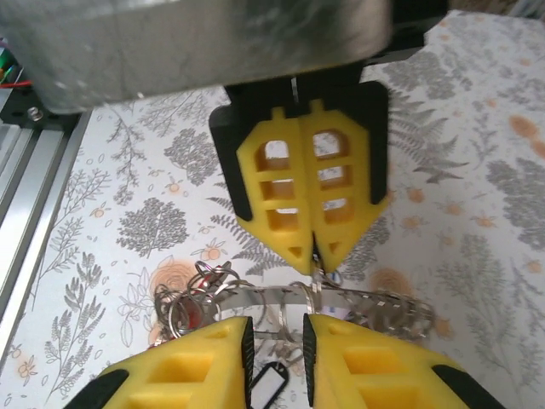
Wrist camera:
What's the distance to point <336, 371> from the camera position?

I'd say 2.5 in.

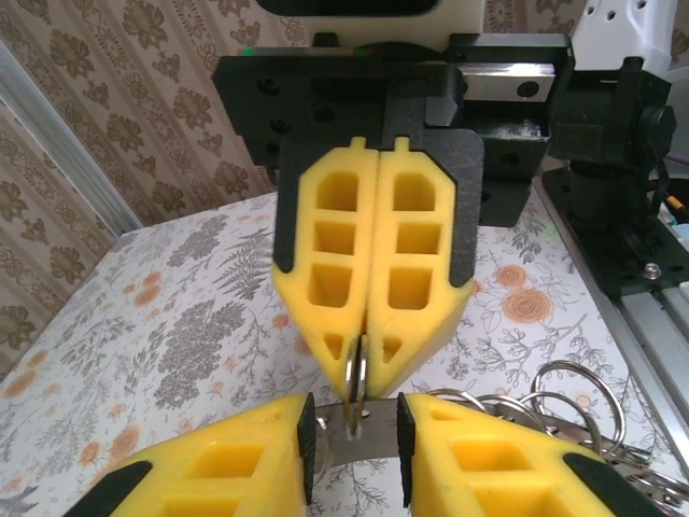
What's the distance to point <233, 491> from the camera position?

I'd say 2.2 in.

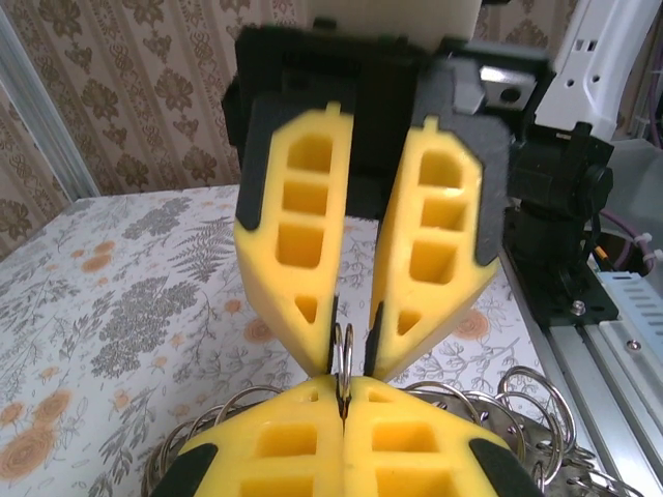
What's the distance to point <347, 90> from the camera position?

I'd say 4.5 in.

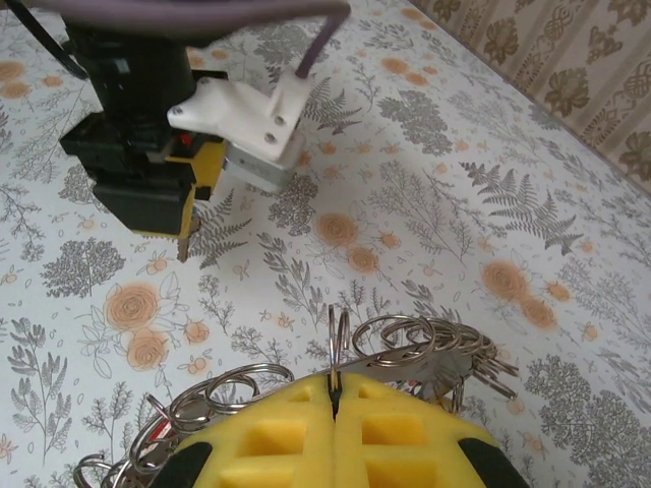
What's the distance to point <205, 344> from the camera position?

I'd say 12.3 in.

